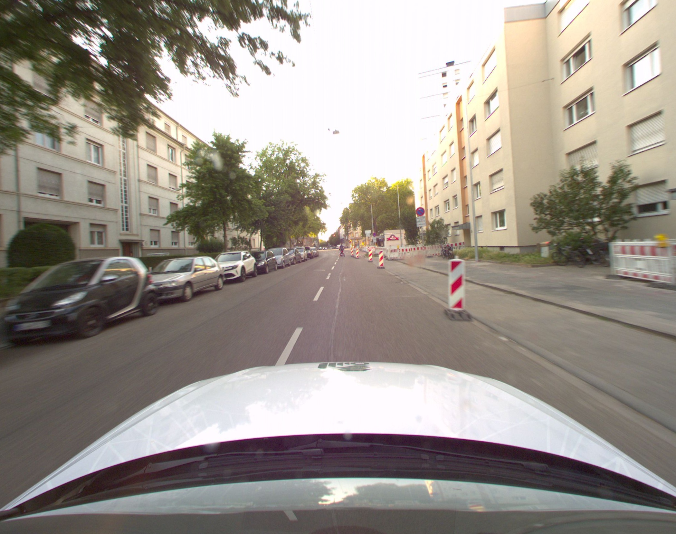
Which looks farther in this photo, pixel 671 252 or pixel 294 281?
pixel 294 281

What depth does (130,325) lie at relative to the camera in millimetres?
6903

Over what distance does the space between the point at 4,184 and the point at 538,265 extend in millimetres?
27188

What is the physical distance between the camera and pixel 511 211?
2006 centimetres

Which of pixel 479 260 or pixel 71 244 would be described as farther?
pixel 479 260

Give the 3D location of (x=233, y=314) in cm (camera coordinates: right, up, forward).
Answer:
(-235, -104, 711)

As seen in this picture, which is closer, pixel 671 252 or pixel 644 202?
pixel 671 252

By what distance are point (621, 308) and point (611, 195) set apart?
9677 mm

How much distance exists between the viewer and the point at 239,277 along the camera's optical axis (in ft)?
49.0

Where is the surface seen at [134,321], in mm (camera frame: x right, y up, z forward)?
(-4715, -1224, 7355)

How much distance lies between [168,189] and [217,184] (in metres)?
13.9

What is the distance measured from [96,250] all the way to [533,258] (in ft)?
91.8

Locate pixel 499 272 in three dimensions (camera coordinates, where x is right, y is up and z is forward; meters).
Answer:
(6.63, -0.22, 12.87)

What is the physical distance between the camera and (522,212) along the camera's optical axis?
1940 cm

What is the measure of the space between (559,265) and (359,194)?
2394 inches

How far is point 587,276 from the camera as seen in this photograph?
32.8ft

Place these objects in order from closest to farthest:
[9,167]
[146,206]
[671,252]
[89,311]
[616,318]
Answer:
[616,318], [89,311], [671,252], [9,167], [146,206]

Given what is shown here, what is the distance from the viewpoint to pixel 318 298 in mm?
9035

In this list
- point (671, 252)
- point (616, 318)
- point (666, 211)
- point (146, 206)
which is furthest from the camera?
point (146, 206)

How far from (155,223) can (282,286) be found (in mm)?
23543

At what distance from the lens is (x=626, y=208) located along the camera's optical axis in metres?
12.3

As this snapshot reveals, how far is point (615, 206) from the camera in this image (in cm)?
1245

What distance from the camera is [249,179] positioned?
71.8 ft
